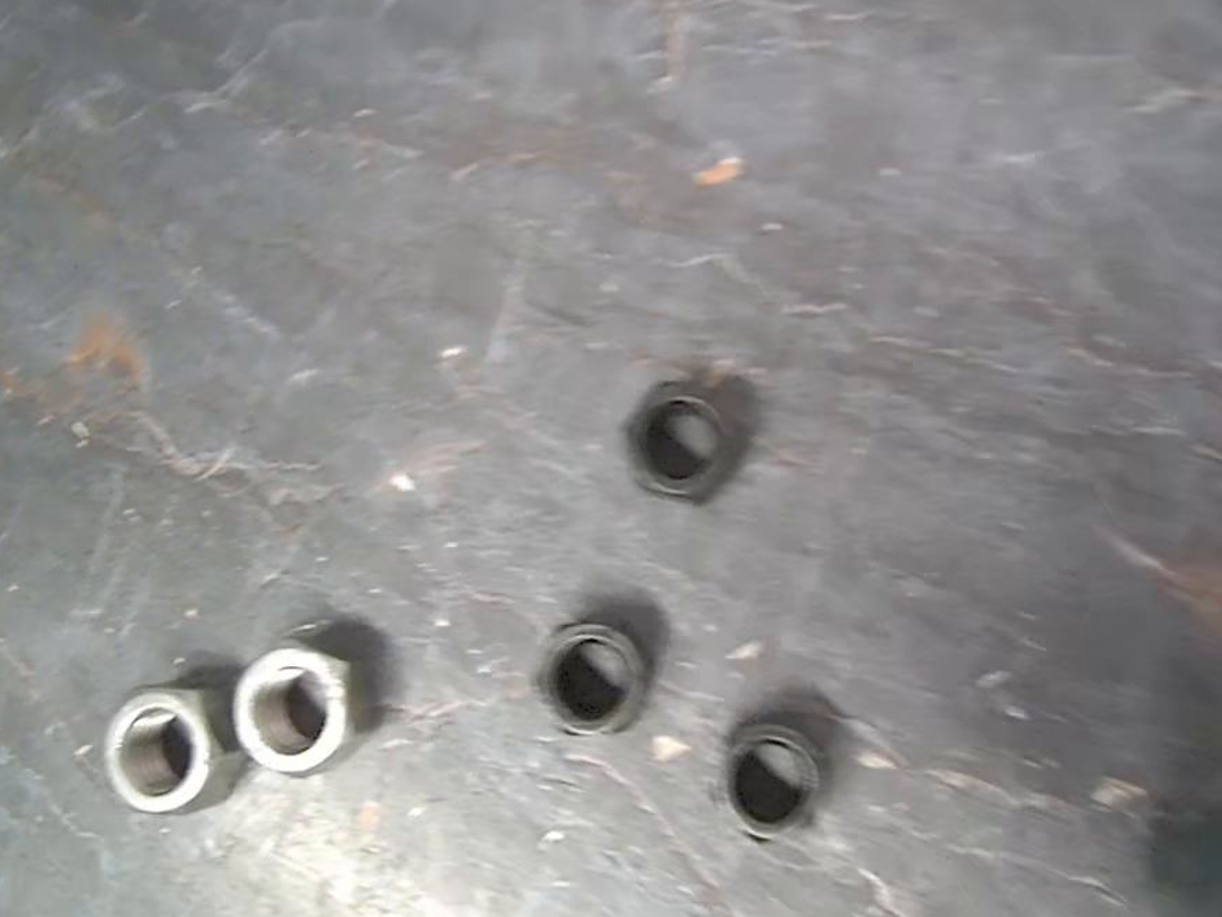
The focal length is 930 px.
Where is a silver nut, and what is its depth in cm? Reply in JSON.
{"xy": [176, 766], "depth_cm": 20.0}
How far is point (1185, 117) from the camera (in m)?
0.186
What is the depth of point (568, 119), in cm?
19.9
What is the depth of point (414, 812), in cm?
19.6
